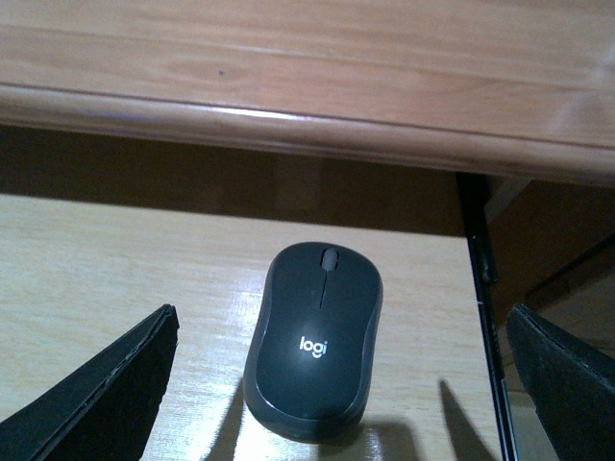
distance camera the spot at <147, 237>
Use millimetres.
approx. 225 millimetres
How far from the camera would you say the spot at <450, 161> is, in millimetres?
approx. 179 millimetres
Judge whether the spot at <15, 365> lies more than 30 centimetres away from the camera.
no
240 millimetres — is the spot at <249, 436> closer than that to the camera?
yes
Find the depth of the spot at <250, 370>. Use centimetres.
approx. 16.6 centimetres
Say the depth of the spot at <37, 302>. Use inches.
approx. 7.8 inches
